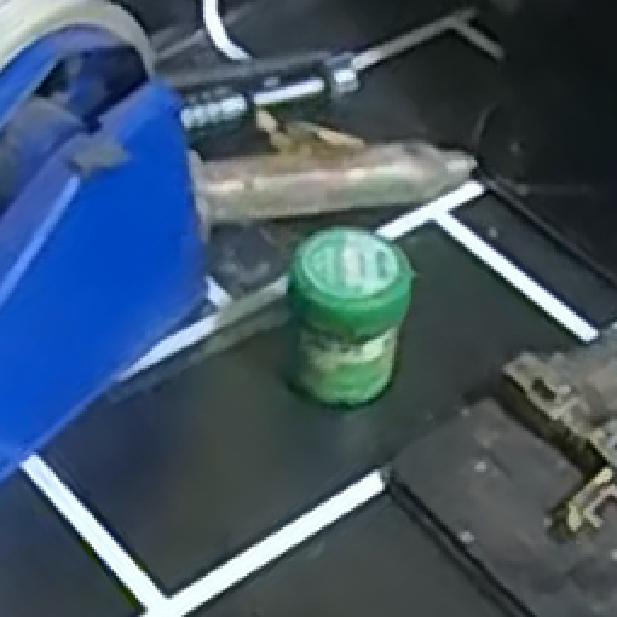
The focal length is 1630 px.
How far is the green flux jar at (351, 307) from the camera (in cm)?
43.1
